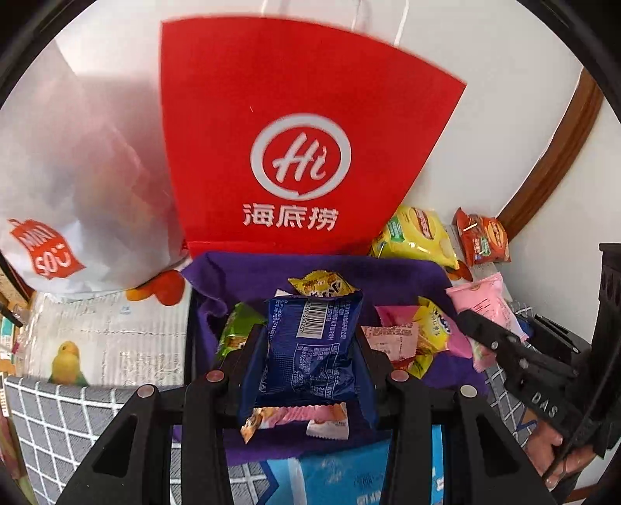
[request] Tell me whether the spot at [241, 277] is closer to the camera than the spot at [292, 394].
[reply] No
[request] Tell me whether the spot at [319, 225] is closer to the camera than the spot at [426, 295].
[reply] Yes
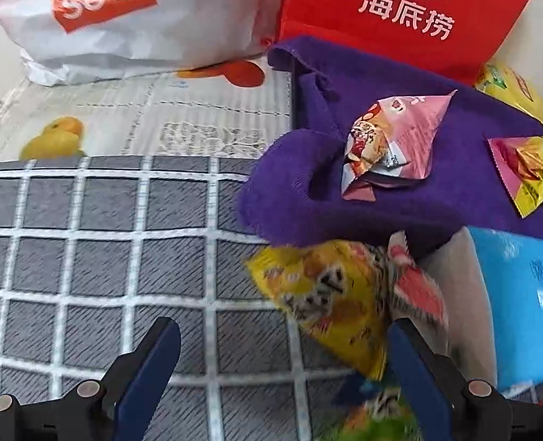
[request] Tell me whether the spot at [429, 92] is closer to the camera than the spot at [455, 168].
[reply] No
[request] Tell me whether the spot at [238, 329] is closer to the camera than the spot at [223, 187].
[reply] Yes
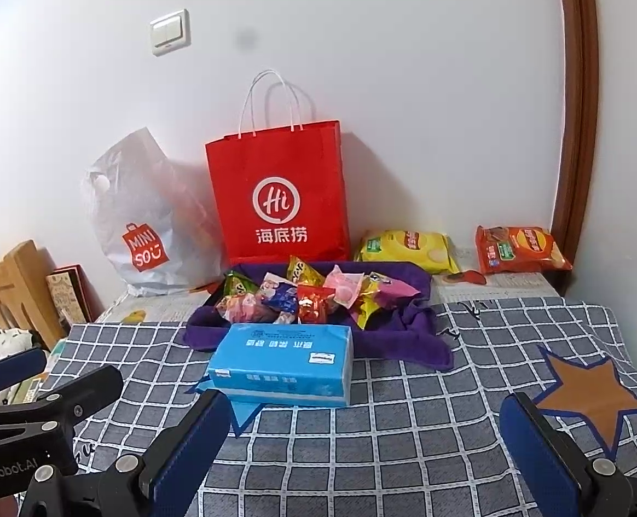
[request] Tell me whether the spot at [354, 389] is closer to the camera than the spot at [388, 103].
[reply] Yes
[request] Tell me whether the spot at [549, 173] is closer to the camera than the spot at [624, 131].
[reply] No
